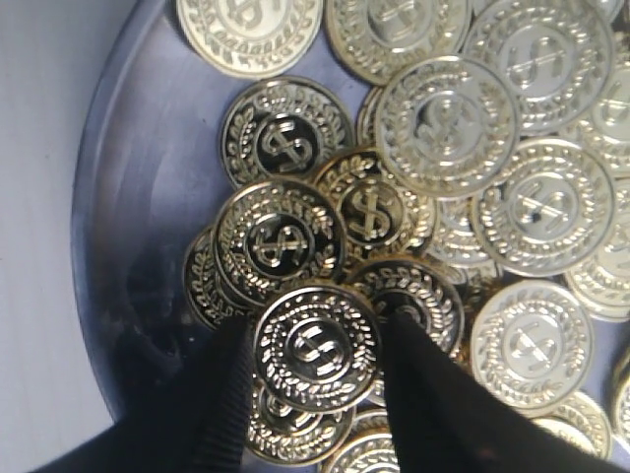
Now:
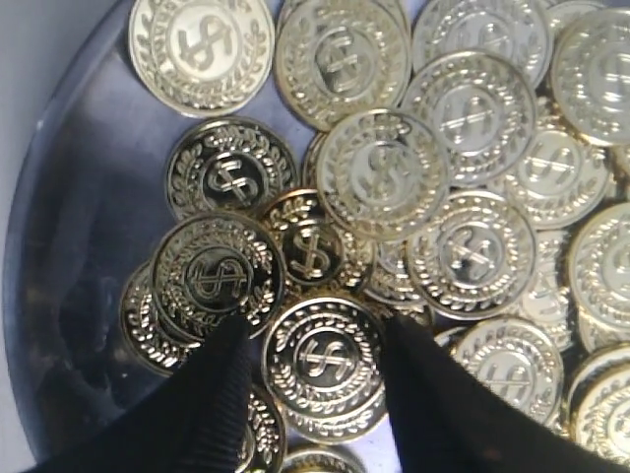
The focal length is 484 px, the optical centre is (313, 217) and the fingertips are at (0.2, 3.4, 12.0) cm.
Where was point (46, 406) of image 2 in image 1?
[120, 370]
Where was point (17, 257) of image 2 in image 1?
[82, 236]
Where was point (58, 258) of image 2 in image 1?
[121, 228]
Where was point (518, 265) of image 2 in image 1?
[594, 217]
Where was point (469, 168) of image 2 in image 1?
[538, 114]
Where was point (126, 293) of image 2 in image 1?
[188, 260]
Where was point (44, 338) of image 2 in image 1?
[114, 305]
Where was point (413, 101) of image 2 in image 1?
[476, 46]
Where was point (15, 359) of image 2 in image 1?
[88, 324]
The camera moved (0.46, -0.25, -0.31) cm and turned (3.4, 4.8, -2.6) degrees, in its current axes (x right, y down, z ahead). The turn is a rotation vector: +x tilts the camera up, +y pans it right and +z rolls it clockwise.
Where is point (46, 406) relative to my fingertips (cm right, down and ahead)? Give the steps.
Match in image 1: (120, 370)
Lens distortion: small, but the parallax is too slight for a reliable depth
Depth ≈ 11.5 cm
Right of the camera = (x − centre x) × depth / focal length = (46 − 313) × 11.5 / 484 = -6.3 cm
Down from the camera = (y − centre y) × depth / focal length = (406 − 217) × 11.5 / 484 = 4.5 cm
Offset = (right, down, depth) − fingertips = (-6.3, 4.5, 11.5) − (0.2, 3.4, 12.0) = (-6.5, 1.1, -0.5) cm
Between the fingers? no
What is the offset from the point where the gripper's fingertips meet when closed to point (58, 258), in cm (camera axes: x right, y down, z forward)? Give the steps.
Match in image 1: (121, 228)
Lens distortion: small, but the parallax is too slight for a reliable depth
Depth ≈ 11.7 cm
Right of the camera = (x − centre x) × depth / focal length = (58 − 313) × 11.7 / 484 = -6.2 cm
Down from the camera = (y − centre y) × depth / focal length = (258 − 217) × 11.7 / 484 = 1.0 cm
Offset = (right, down, depth) − fingertips = (-6.2, 1.0, 11.7) − (0.2, 3.4, 12.0) = (-6.4, -2.4, -0.3) cm
Between the fingers? no
